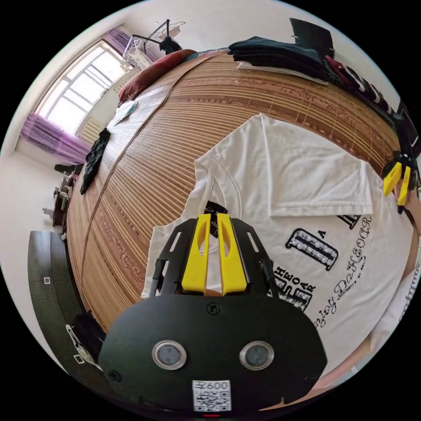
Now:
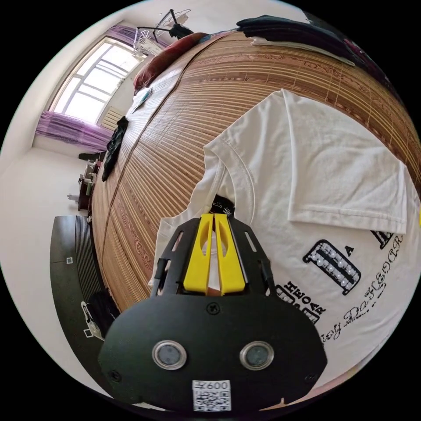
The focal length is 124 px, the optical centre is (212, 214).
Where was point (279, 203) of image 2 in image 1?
[261, 204]
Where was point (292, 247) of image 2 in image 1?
[275, 237]
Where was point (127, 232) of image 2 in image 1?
[112, 245]
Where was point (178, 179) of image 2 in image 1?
[169, 189]
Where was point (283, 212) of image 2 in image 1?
[264, 210]
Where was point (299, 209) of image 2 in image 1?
[276, 207]
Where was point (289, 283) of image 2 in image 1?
[278, 268]
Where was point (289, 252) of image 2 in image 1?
[273, 242]
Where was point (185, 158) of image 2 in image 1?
[175, 170]
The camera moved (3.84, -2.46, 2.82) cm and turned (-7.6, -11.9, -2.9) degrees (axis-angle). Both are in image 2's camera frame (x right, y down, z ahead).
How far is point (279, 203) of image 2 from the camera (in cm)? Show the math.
Same point in image 1: (261, 204)
Lens distortion: too large to triangulate
Depth by eye: about 16.7 cm
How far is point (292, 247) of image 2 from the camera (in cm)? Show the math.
Same point in image 1: (275, 237)
Lens distortion: too large to triangulate
Depth by eye: about 15.4 cm
